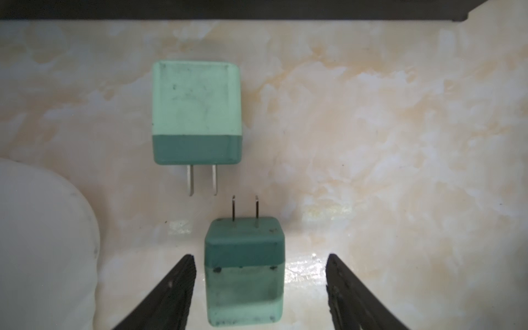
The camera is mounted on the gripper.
left/right distance from the fingertips to the mint green plug at (x=244, y=271)
(Unit: cm) Round it. It comes to 1 cm to the left.
